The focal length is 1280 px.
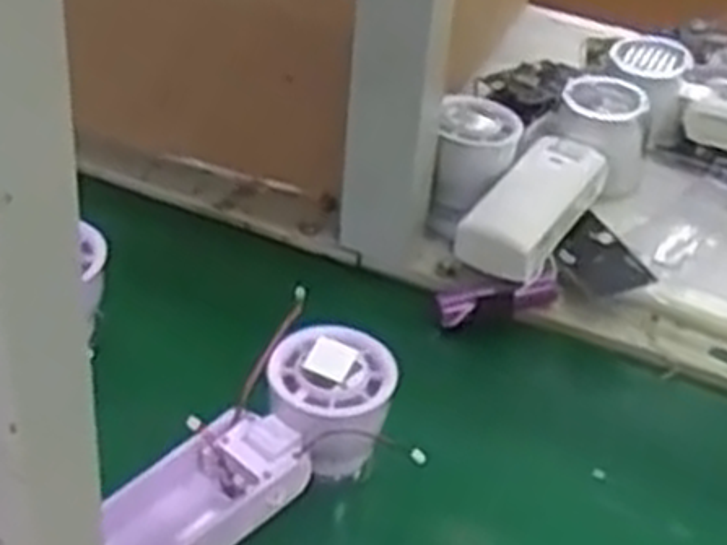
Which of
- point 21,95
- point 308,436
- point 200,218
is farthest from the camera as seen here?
point 200,218

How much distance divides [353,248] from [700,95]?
24.5cm

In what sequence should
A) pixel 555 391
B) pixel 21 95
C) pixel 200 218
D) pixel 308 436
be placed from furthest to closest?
pixel 200 218, pixel 555 391, pixel 308 436, pixel 21 95

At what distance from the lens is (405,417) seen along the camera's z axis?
0.65m

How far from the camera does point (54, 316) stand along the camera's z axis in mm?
371

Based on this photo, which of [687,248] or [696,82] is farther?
[696,82]

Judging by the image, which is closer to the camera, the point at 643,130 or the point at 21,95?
the point at 21,95

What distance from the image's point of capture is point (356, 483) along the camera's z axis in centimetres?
62.5

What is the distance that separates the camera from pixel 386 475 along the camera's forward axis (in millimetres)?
621

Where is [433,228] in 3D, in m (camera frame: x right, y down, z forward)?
(0.040, -0.025, 0.737)

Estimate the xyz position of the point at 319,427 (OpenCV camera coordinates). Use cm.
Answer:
(-2.0, 6.9, 58.1)

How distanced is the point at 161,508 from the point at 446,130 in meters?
0.27

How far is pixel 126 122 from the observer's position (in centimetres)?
75.2

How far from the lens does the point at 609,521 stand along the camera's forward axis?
61.1 centimetres

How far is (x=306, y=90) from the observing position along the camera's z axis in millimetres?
763

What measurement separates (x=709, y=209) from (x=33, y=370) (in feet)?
1.64

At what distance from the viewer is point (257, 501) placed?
56.5 cm

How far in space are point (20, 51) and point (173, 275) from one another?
40.9 cm

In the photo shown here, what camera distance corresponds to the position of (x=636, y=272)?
27.81 inches

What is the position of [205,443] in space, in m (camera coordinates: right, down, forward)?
(-0.071, 0.077, 0.581)

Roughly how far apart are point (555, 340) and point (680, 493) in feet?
0.39

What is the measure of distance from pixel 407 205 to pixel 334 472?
0.551ft

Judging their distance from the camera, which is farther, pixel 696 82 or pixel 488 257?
pixel 696 82
